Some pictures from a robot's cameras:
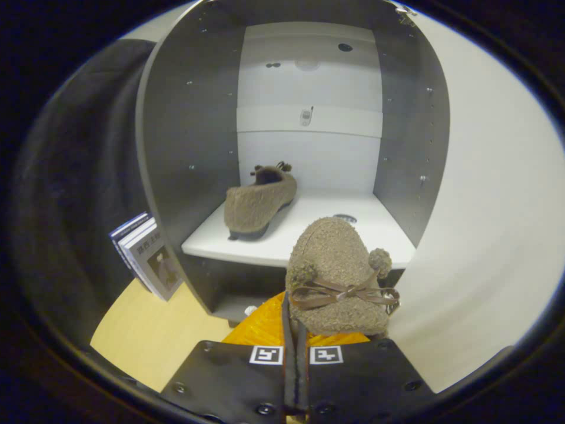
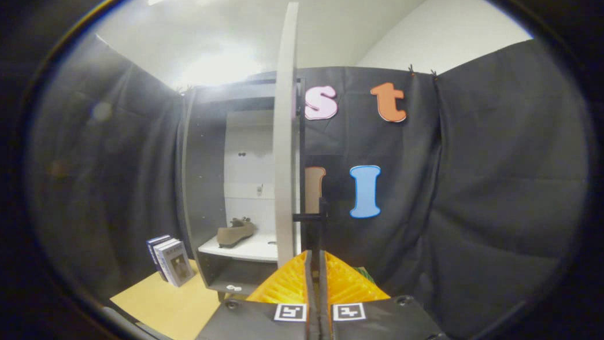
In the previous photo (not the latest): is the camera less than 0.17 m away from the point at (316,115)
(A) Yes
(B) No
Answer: (B)
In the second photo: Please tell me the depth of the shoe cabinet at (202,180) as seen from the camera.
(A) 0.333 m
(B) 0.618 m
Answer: (B)
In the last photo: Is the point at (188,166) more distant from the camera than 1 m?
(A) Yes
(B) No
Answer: (B)
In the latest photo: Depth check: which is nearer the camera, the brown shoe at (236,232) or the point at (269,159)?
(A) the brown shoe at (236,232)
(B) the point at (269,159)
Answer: (A)
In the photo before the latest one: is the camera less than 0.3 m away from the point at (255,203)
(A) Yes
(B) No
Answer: (A)
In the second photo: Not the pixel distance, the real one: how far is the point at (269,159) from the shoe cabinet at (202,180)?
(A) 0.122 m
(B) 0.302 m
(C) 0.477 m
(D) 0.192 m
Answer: (B)
